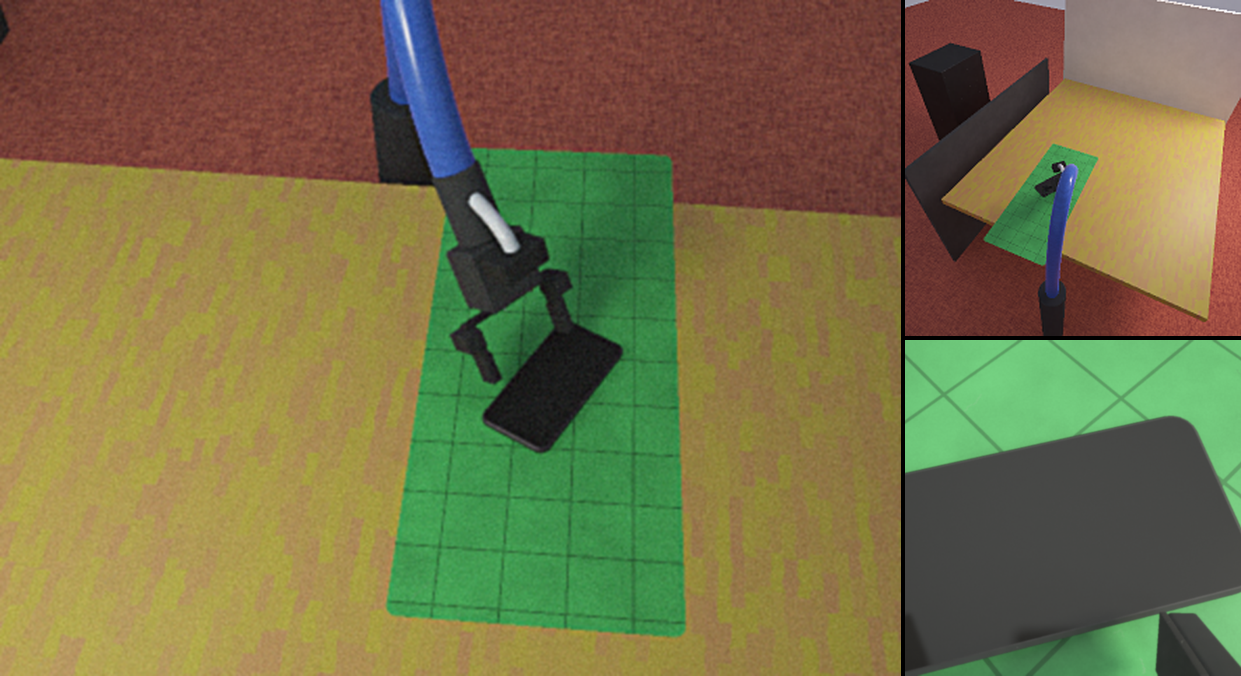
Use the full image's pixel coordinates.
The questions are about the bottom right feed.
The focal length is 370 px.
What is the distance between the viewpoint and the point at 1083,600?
126 millimetres

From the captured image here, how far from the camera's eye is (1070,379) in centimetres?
17.0

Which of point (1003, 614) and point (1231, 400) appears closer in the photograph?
point (1003, 614)

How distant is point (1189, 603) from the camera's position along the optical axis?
129 mm

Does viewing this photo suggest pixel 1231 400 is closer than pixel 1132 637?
No

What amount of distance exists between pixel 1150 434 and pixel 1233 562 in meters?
0.057

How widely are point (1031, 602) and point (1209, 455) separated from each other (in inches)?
3.74

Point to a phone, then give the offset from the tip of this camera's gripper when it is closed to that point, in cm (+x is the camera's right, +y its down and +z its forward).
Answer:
(1031, 544), offset (0.2, -2.7, 1.9)

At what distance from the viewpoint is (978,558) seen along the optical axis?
5.10 inches

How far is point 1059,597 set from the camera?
12.6 centimetres

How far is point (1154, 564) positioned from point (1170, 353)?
0.104 meters

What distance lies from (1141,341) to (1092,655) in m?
0.142

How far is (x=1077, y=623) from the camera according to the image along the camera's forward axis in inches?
4.86

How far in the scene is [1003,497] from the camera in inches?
5.45

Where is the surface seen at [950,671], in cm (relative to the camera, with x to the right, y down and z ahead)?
(-4.2, 5.6, 12.3)

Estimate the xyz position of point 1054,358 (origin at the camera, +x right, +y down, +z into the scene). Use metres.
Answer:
(-0.009, -0.070, 0.174)

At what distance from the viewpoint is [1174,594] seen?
0.422 ft

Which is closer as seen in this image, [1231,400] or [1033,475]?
[1033,475]
